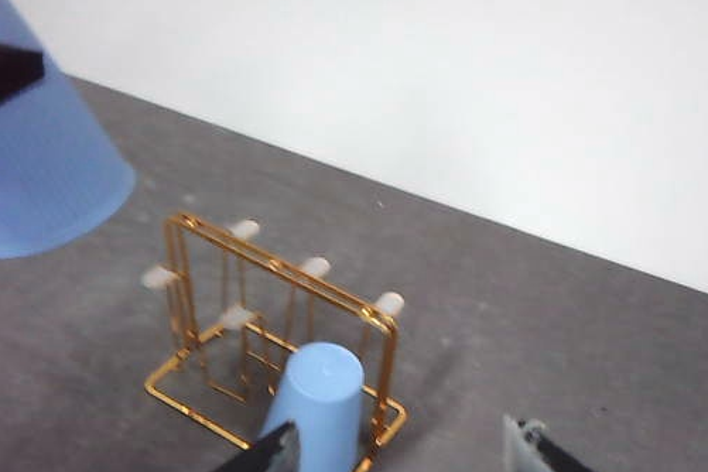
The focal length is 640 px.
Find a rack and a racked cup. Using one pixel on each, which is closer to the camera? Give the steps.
Rack: at (279, 270), depth ≈ 51.7 cm
Racked cup: at (317, 417), depth ≈ 46.3 cm
Comparison: 46.3 < 51.7
Answer: racked cup
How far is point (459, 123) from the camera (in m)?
0.863
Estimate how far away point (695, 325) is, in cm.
81.3
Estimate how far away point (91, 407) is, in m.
0.584
